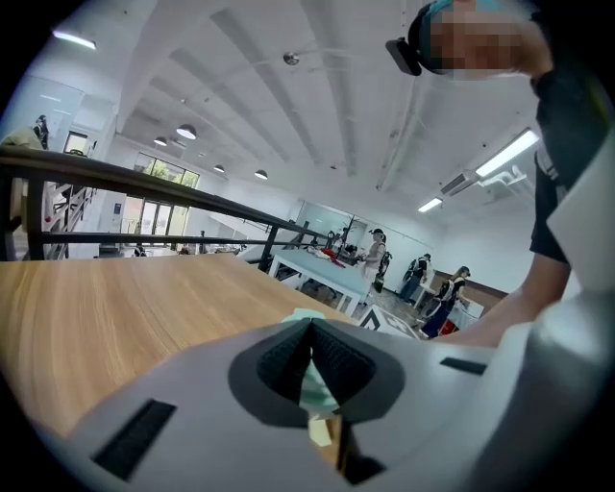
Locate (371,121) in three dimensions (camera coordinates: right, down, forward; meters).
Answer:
(1.355, -2.663, 2.349)

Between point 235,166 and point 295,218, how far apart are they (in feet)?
13.155

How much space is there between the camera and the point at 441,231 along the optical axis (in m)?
4.277

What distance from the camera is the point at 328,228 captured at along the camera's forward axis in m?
5.729

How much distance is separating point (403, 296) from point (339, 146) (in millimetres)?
5248

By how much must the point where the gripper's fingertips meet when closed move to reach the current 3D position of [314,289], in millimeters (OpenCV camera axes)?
(133, 784, 2630)

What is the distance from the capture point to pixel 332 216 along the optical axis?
5.660 metres

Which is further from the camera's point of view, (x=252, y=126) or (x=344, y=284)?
(x=252, y=126)

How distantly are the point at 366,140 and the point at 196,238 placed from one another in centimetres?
412.9

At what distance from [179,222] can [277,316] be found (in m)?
8.881

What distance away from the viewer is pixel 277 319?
393 millimetres

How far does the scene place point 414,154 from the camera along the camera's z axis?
99.76 inches

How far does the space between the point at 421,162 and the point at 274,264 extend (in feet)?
13.045

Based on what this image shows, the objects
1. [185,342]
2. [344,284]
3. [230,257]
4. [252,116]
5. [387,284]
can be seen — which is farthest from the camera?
[387,284]

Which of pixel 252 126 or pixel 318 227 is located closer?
pixel 252 126

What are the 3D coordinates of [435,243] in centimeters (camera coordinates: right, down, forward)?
(480.0, -12.0, 437.3)

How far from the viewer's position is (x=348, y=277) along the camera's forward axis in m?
1.312

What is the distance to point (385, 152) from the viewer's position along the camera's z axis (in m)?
2.785

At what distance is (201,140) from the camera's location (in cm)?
440.0

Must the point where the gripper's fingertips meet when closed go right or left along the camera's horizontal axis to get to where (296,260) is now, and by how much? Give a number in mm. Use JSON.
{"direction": "left", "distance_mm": 102}

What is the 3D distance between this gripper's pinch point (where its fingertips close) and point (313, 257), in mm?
1551

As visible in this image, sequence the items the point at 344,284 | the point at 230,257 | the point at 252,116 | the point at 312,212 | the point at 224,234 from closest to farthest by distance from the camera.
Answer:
1. the point at 230,257
2. the point at 344,284
3. the point at 252,116
4. the point at 312,212
5. the point at 224,234

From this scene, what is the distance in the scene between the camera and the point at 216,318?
29.7 centimetres

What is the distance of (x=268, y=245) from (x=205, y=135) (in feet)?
21.993

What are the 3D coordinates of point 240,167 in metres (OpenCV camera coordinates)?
(-3.195, -3.799, 6.069)

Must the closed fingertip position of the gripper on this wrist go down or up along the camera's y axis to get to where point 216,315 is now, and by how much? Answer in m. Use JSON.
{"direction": "down", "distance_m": 0.118}

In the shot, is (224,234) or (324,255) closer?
(324,255)
